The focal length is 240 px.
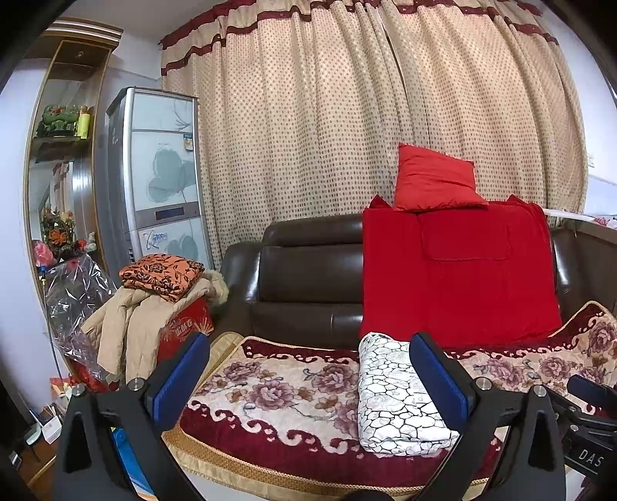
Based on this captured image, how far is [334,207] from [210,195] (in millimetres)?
742

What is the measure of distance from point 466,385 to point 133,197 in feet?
4.060

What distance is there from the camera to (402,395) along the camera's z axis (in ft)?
1.357

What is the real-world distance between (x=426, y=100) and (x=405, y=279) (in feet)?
3.097

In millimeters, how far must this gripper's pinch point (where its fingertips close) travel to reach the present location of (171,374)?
78

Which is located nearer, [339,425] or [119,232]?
[339,425]

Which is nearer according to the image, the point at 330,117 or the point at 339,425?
the point at 339,425

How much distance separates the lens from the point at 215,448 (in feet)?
1.415

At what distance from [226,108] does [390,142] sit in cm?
94.0

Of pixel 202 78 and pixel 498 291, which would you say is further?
pixel 202 78

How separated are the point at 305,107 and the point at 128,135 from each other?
2.971 feet

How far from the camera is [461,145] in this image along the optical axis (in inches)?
36.98

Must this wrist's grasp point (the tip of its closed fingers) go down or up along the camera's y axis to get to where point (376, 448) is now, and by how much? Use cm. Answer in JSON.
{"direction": "down", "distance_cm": 33.2}

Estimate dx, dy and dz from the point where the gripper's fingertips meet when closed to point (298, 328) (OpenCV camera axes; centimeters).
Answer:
(-3.5, 21.7, 77.2)

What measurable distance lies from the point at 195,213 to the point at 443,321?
1.334 metres

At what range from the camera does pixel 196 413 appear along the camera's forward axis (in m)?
0.532

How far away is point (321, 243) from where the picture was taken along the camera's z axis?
1025 millimetres

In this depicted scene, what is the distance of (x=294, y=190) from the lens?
46.61 inches

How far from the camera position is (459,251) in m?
0.778

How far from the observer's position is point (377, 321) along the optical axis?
79.9 cm

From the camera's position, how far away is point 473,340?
2.177ft

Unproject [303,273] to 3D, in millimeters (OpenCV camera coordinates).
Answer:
(-17, 39, 996)

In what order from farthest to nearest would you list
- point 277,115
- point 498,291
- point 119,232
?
point 277,115 → point 119,232 → point 498,291

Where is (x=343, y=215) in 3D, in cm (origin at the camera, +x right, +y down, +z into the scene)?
(16.2, -21.9, 102.9)

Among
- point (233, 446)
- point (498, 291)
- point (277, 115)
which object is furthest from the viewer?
point (277, 115)

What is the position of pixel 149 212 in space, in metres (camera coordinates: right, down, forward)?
(-0.775, -0.256, 0.950)

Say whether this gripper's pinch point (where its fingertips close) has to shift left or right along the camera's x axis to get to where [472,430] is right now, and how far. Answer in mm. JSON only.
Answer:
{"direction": "right", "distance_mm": 53}
